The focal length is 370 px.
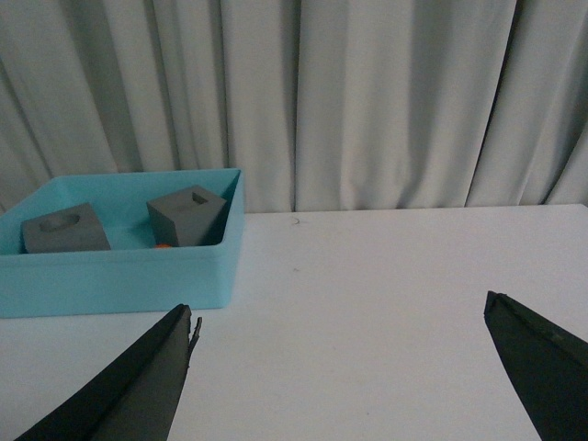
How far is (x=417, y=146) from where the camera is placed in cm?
65.8

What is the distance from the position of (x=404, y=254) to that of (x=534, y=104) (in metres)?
0.324

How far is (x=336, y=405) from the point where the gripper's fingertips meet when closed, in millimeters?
314

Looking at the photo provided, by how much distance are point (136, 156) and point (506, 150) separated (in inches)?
26.05

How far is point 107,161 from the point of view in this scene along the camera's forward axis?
0.651 metres

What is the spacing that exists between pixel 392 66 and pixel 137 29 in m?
0.389

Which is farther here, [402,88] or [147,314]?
[402,88]

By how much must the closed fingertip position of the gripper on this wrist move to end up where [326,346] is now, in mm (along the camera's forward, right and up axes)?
(334, 30, -122)

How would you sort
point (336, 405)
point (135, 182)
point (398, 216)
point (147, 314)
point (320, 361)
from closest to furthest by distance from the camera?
point (336, 405) < point (320, 361) < point (147, 314) < point (135, 182) < point (398, 216)

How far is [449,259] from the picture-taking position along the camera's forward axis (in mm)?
584

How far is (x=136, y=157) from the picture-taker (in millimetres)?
657

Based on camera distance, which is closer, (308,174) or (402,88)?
(402,88)

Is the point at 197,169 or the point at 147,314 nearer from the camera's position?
the point at 147,314

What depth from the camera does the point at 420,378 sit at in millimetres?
394

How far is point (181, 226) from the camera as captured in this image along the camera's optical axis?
52.9 centimetres

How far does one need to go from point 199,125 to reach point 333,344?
404 millimetres

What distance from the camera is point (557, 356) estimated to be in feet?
0.248

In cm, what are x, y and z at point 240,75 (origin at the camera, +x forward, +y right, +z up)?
(55.6, -8.3, 22.8)

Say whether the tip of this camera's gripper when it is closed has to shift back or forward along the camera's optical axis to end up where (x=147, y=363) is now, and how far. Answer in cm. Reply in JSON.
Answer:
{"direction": "back", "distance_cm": 2.5}

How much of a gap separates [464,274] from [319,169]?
0.973ft

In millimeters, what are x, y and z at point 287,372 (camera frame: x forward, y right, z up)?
(404, -8, -163)

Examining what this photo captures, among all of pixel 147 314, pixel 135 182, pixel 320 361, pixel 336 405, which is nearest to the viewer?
pixel 336 405

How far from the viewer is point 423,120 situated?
628 mm

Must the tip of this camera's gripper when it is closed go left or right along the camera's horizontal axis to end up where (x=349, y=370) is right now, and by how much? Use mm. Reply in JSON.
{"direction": "right", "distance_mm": 53}

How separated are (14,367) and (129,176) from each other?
0.333 meters

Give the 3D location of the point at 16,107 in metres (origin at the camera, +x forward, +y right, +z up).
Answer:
(0.599, -0.459, 0.195)

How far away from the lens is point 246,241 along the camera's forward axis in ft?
2.091
